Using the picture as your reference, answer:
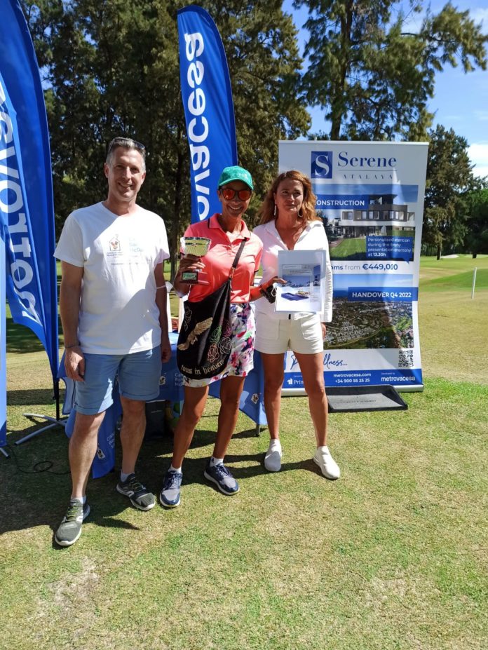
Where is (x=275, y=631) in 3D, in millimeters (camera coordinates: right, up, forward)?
(134, -1284, 1887)

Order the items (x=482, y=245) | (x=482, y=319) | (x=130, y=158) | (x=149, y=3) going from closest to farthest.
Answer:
(x=130, y=158), (x=482, y=319), (x=149, y=3), (x=482, y=245)

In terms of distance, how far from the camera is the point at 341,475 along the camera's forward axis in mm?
3170

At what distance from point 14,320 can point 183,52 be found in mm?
2800

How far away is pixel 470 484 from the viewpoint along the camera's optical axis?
3062mm

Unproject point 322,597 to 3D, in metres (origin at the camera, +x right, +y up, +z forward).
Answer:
(0.36, -1.25, 2.07)

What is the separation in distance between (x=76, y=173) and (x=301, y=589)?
1539cm

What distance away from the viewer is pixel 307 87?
1153cm

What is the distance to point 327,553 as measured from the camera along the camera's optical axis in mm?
2365

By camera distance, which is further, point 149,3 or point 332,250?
point 149,3

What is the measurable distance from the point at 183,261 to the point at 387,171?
3089mm

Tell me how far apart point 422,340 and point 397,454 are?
4.55 metres

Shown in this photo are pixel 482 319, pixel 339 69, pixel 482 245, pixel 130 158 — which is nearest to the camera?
pixel 130 158

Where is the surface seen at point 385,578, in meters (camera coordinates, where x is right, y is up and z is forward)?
(0.69, -1.24, 2.19)

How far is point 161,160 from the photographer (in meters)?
14.2

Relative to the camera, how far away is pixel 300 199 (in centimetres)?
292

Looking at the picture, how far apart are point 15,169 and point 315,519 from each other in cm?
315

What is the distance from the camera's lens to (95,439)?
8.26ft

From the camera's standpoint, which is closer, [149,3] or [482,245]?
[149,3]

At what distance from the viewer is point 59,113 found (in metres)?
14.0

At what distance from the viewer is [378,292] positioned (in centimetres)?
478

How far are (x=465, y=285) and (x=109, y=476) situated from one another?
21829mm

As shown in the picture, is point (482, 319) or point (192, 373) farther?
point (482, 319)
